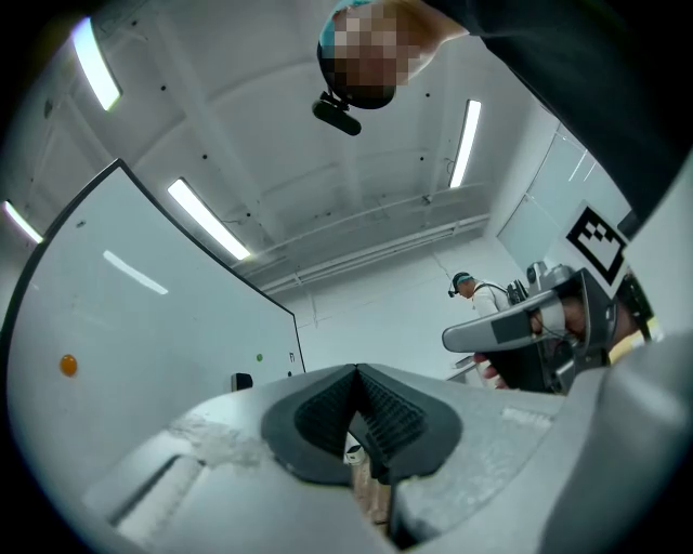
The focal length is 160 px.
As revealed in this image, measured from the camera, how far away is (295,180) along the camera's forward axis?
219.8cm

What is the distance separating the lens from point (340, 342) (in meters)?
2.563

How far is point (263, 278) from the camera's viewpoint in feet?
9.650

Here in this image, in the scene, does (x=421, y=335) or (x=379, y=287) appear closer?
(x=421, y=335)

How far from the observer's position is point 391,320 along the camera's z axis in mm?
2652

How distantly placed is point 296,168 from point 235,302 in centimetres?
228.1

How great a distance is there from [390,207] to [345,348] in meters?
2.738

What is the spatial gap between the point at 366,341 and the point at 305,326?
1.088 metres

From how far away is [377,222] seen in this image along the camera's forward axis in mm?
2904

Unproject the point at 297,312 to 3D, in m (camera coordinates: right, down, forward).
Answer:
(-0.967, 0.636, 2.932)

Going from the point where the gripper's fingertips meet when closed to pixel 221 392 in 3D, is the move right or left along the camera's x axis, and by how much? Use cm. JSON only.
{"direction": "left", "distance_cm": 37.3}

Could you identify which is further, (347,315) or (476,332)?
(347,315)

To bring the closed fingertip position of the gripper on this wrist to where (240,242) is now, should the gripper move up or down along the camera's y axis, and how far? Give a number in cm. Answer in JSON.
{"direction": "up", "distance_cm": 49.4}

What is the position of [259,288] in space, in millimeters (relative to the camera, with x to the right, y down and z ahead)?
(-1536, 174, 2584)

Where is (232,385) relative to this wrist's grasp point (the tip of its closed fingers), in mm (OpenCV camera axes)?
(-371, 282, 278)

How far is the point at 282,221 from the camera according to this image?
106.92 inches

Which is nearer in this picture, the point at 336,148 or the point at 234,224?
the point at 336,148

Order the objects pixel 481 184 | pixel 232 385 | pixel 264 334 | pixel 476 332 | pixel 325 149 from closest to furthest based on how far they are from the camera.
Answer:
1. pixel 476 332
2. pixel 232 385
3. pixel 264 334
4. pixel 325 149
5. pixel 481 184

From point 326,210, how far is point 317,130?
1344 mm

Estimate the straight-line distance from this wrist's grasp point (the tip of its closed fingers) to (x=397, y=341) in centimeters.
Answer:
265.9

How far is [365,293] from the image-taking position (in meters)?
2.967

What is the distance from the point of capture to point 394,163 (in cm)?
239.9

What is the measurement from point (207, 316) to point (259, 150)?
2.335 meters

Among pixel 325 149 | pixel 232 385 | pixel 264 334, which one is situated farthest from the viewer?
pixel 325 149

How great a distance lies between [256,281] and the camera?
2.925 metres

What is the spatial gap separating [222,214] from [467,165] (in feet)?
12.285

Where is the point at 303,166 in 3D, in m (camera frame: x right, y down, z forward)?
(-0.662, -1.646, 2.064)
